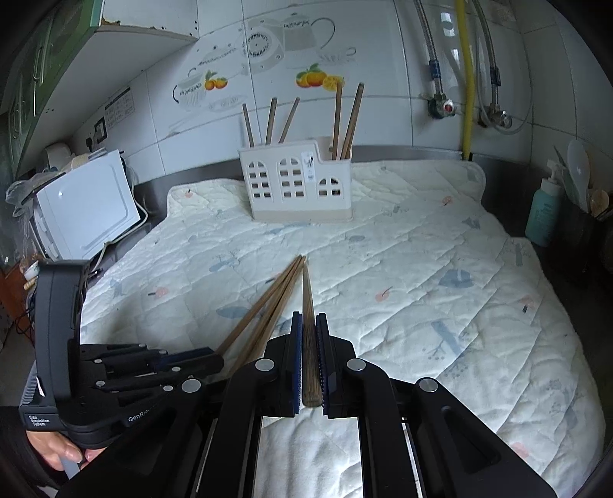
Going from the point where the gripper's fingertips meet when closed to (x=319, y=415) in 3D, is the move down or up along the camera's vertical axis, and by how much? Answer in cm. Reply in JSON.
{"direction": "down", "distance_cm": 7.6}

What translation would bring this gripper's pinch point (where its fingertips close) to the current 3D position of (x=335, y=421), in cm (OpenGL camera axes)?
(2.0, -7.8, -1.0)

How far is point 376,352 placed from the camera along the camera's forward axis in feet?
0.60

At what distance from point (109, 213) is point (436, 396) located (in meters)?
0.75

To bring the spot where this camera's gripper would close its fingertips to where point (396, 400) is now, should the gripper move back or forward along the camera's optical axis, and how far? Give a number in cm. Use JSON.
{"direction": "back", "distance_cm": 7.0}

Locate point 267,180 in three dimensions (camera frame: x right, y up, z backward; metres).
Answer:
(-0.067, 0.139, -0.390)

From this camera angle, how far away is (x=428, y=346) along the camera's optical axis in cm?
17.5

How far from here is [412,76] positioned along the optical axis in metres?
0.33

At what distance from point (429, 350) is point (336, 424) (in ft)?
0.32

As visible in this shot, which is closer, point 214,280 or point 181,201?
point 214,280

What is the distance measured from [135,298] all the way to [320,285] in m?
0.27

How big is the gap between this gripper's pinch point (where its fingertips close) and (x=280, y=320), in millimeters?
107

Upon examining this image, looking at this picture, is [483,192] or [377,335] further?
[483,192]

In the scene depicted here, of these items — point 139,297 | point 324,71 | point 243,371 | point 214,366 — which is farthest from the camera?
point 324,71

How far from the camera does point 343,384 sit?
0.07 metres

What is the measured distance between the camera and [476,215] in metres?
0.36

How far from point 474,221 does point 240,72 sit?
574mm

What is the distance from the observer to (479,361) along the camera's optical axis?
14.8 cm

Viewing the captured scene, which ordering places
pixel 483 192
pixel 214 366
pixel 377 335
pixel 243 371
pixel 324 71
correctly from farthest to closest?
pixel 483 192 > pixel 324 71 > pixel 377 335 > pixel 214 366 > pixel 243 371

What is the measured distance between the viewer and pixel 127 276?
33.6cm

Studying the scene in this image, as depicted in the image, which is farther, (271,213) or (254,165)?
(271,213)

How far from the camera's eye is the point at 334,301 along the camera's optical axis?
243 mm

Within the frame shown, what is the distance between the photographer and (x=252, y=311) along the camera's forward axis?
24.2 cm

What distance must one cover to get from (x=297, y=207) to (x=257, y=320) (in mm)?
234

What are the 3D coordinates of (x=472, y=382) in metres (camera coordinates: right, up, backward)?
(0.134, -0.098, -0.136)

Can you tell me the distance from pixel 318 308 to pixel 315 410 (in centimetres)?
10.9

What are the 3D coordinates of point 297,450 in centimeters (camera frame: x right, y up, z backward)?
(-0.6, -12.9, -12.2)
